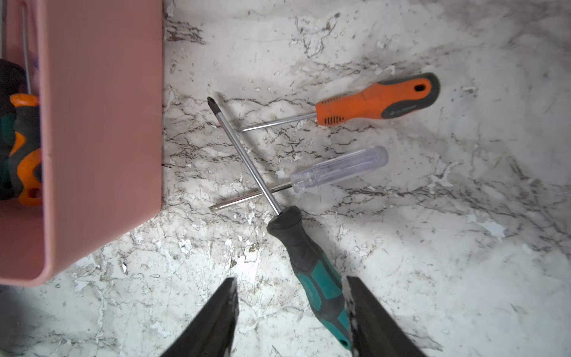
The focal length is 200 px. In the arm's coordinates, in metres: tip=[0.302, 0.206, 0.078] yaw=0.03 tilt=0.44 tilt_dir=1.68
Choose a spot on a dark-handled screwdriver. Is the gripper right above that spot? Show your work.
Dark-handled screwdriver: pixel (318, 277)
Spot straight below the gripper: (290, 251)
Gap right in the picture ≈ 0.020 m
Gap up in the picture ≈ -0.015 m
Picture right, in the arm's axes = (cos(yaw), sin(yaw)) = (cos(0.03), sin(0.03)) = (1.000, 0.030)
Picture up, in the arm's axes = (-sin(yaw), cos(yaw)) = (-0.030, 1.000)
Move = gap right · picture right + gap up · picture up = 0.020 · (1.000, 0.030) + (-0.015) · (-0.030, 1.000) = (0.020, -0.014) m
New position = tip + move = (0.302, 0.206) + (0.020, -0.014) = (0.322, 0.192) m
Length of the move = √(0.020² + (-0.014)²) = 0.024 m
Lined up (within 0.02 m)? 0.024 ≥ 0.02, so no
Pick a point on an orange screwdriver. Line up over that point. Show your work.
Orange screwdriver: pixel (391, 98)
Spot straight below the gripper: (290, 251)
Gap right in the picture ≈ 0.067 m
Gap up in the picture ≈ 0.099 m
Picture right, in the arm's axes = (cos(yaw), sin(yaw)) = (cos(0.03), sin(0.03)) = (1.000, 0.030)
Picture up, in the arm's axes = (-sin(yaw), cos(yaw)) = (-0.030, 1.000)
Move = gap right · picture right + gap up · picture up = 0.067 · (1.000, 0.030) + 0.099 · (-0.030, 1.000) = (0.064, 0.101) m
New position = tip + move = (0.302, 0.206) + (0.064, 0.101) = (0.366, 0.307) m
Length of the move = √(0.064² + 0.101²) = 0.120 m
Lined up before the move (within 0.02 m)? 0.120 ≥ 0.02, so no
